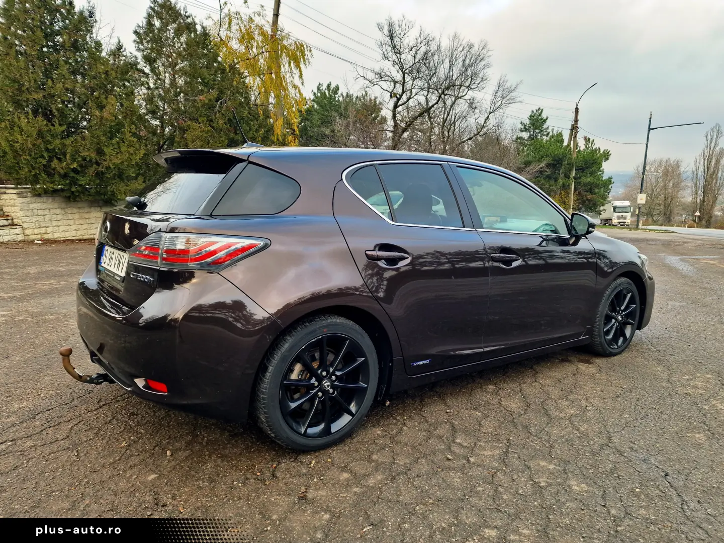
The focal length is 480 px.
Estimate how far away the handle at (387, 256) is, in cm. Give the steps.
Edge pixels: (365, 254), (409, 258)
Real size ≈ 20.6 cm
Size in the image = √((409 - 365)² + (258 - 254)²) = 44 px
Distance from the camera = focal length × real size / size in the image = 480 × 20.6 / 44 = 224.7 cm
